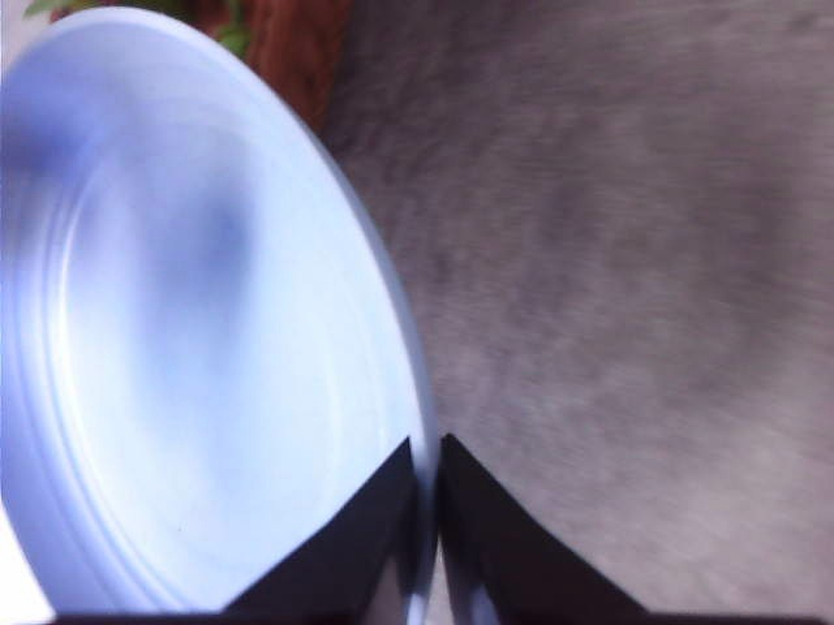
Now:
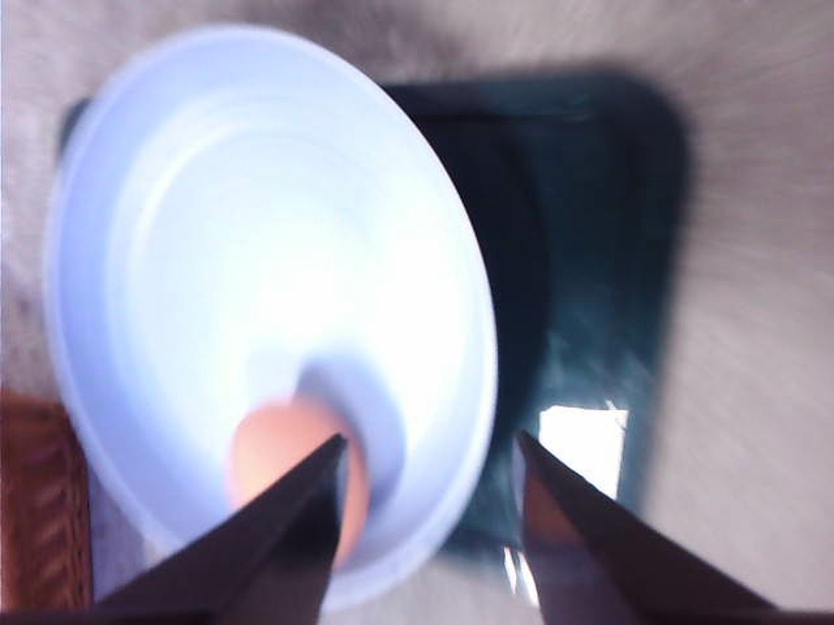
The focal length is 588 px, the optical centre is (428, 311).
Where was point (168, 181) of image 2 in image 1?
out of view
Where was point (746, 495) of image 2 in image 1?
out of view
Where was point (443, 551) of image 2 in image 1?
out of view
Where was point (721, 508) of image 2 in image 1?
out of view
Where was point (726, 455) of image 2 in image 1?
out of view
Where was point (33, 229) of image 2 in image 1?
out of view
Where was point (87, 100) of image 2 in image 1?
out of view
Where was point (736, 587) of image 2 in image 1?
on the gripper
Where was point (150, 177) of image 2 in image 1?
out of view
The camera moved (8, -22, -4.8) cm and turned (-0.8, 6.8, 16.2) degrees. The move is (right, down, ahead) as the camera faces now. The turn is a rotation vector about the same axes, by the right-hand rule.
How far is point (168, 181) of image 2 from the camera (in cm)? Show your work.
In image 1: out of view, so can't triangulate
Estimated depth ≈ 22.5 cm
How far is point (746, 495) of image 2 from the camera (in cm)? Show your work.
In image 1: out of view, so can't triangulate
Estimated depth ≈ 16.6 cm
